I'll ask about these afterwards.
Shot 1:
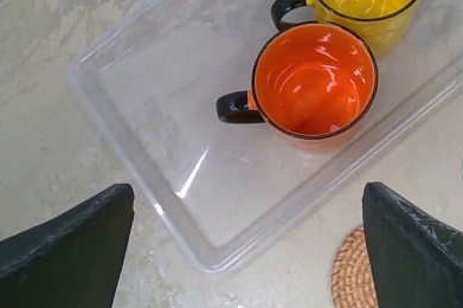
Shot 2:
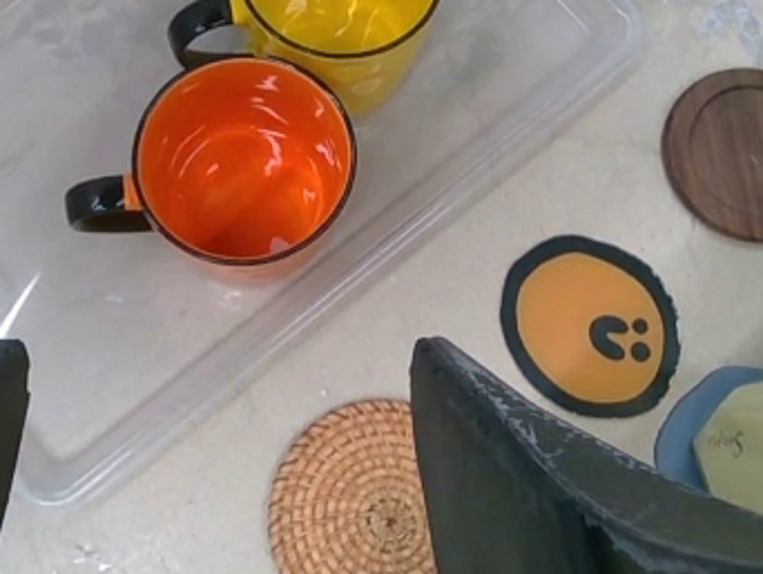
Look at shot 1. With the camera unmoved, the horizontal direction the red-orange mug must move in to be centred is left.
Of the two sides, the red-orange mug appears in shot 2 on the left.
